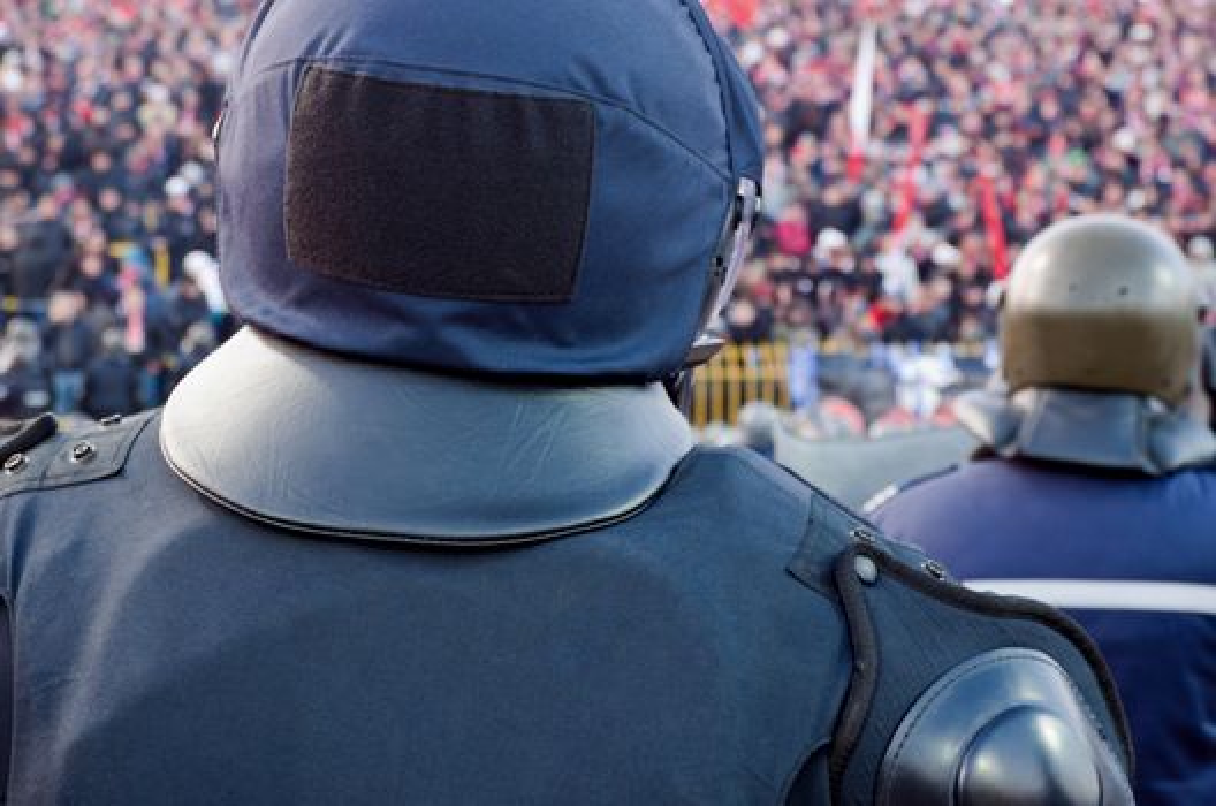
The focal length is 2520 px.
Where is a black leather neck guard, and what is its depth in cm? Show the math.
Location: (415, 447)
Edges: (162, 429), (673, 466)
Span in pixels = √((673 − 162)² + (466 − 429)²) = 512 px
True span ≈ 30.2 cm
Depth = focal length × true span / span in pixels = 2520 × 30.2 / 512 = 148.6 cm
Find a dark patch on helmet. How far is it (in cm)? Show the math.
Location: (438, 187)
Edges: (289, 164), (588, 210)
Span in pixels = √((588 − 289)² + (210 − 164)²) = 303 px
True span ≈ 17.8 cm
Depth = focal length × true span / span in pixels = 2520 × 17.8 / 303 = 148.0 cm
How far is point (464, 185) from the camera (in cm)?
147.5
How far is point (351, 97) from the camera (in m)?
1.480
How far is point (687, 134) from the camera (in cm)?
151.5
